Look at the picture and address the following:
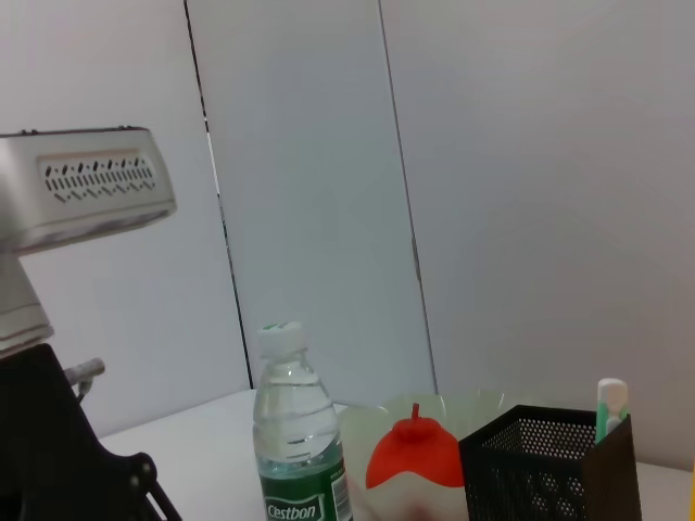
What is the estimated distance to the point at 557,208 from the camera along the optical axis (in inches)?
22.58

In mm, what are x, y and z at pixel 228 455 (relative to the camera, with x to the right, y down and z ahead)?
(-142, 217, 744)

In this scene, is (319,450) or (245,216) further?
(245,216)

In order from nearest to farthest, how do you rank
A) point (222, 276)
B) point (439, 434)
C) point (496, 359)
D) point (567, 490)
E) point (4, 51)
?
1. point (567, 490)
2. point (439, 434)
3. point (496, 359)
4. point (4, 51)
5. point (222, 276)

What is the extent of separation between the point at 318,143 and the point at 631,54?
0.397 m

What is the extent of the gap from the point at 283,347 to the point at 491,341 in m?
0.282

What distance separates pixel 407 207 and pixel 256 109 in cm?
30.5

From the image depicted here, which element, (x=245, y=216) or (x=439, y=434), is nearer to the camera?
(x=439, y=434)

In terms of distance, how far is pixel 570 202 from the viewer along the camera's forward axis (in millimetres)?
563

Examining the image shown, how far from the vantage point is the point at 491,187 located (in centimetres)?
62.2

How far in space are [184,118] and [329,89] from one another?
0.305 metres

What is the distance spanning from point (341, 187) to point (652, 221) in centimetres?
37.4

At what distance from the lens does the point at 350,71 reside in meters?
0.744

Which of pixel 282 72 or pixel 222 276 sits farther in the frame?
pixel 222 276

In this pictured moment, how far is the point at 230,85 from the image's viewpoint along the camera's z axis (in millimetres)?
936

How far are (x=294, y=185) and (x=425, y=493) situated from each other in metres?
0.492

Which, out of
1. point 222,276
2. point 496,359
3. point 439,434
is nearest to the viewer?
point 439,434

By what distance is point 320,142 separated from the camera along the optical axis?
0.805 metres

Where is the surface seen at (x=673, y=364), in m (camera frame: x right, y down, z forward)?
(0.252, 0.080, 0.524)

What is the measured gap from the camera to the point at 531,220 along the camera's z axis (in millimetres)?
596

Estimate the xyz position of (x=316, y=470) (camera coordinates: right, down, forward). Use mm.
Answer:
(-25, 138, 437)

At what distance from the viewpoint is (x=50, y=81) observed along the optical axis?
869mm

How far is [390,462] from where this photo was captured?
510mm
